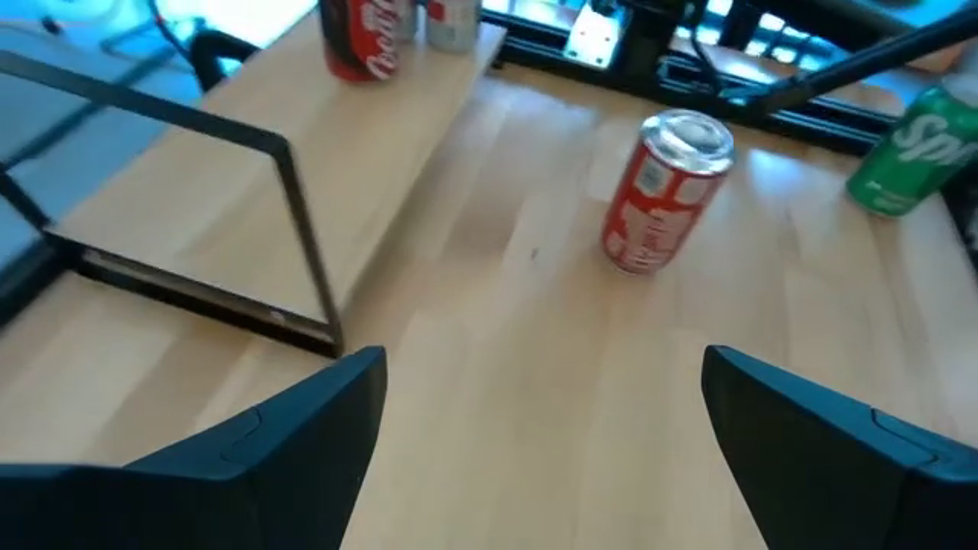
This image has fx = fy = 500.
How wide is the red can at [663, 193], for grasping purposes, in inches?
Somewhere near 2.4 inches.
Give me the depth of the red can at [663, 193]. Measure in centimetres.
The depth is 33.0 centimetres.
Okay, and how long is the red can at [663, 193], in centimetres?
12.6 centimetres end to end.
